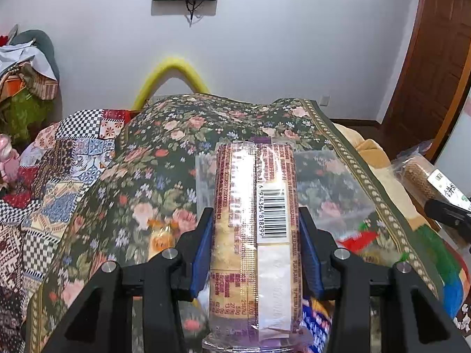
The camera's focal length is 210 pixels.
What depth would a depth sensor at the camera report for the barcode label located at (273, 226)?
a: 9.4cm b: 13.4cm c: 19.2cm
a: 9.4cm
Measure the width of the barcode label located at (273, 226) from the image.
1.5cm
